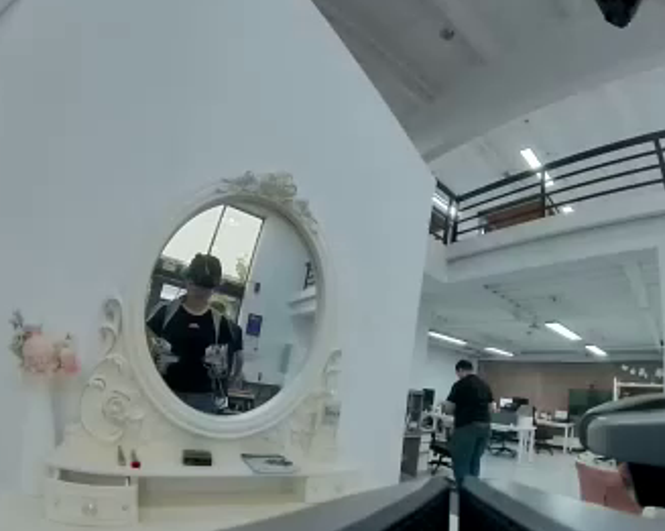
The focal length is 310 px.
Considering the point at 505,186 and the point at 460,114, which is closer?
the point at 505,186

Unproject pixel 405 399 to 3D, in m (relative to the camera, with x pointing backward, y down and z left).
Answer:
(-1.073, 0.508, -0.255)

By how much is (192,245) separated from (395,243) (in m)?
0.707

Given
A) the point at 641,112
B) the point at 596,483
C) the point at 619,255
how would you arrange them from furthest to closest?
the point at 641,112 > the point at 619,255 > the point at 596,483

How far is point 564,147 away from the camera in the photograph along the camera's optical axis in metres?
3.452

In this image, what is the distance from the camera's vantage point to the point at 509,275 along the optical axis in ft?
9.777

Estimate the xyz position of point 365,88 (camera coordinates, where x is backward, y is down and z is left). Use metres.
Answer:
(-1.300, -0.760, -0.096)

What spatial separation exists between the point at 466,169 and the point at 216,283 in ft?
15.328

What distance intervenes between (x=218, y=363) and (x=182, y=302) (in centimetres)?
18.1

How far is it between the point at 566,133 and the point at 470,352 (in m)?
3.667

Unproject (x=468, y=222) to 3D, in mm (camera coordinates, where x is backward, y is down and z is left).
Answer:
(-3930, -640, -1788)

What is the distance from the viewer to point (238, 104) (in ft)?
3.226

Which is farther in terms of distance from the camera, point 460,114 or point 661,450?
point 460,114

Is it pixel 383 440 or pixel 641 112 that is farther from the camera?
pixel 641 112

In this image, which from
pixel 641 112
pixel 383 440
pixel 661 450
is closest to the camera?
pixel 661 450

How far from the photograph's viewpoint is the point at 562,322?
11.680 ft

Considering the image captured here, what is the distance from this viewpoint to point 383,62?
3.849 meters

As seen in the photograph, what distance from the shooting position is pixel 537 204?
304.4cm

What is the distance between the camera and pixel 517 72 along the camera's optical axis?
3121 millimetres

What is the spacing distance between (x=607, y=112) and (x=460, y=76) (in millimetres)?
1981

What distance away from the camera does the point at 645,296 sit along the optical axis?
2308mm

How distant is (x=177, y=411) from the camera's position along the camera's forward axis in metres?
0.703

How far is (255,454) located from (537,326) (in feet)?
14.614
